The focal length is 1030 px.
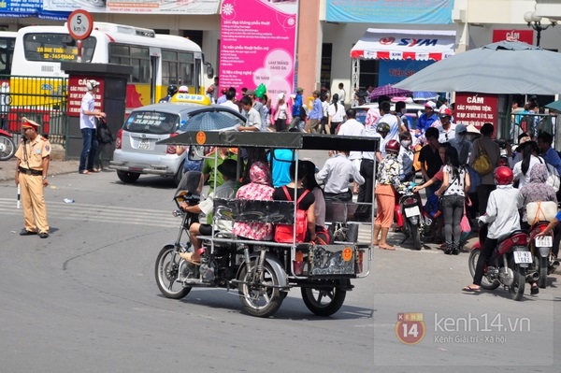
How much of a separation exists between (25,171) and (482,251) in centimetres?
695

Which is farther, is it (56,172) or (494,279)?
(56,172)

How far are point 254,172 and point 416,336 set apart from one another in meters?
2.37

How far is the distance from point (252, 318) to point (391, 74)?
105ft

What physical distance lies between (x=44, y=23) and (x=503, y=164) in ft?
119

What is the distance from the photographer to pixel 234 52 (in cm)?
3869

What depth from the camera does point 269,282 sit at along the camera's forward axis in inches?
407

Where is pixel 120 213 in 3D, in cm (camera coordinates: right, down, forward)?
(-277, 47, 1788)

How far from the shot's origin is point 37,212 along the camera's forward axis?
15.3 metres

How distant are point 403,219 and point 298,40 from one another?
86.9 feet

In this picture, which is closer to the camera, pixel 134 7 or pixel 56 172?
pixel 56 172

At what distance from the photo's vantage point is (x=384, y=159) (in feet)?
51.5

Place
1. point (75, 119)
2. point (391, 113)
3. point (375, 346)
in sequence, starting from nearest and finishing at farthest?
1. point (375, 346)
2. point (391, 113)
3. point (75, 119)

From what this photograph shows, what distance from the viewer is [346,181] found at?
48.6ft

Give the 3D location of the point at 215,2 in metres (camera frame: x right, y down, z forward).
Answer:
(-2.74, -7.77, 43.62)

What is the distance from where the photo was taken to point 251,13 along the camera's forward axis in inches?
1511

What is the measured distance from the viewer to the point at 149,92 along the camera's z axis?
31984 millimetres

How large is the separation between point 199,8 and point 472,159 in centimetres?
2952

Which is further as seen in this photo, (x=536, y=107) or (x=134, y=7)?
(x=134, y=7)

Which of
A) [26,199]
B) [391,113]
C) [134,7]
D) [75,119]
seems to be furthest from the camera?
[134,7]

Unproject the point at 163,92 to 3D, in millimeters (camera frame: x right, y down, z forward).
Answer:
(-3744, -3013, 33000)

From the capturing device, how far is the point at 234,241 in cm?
1059

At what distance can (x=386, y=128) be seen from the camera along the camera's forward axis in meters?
18.2
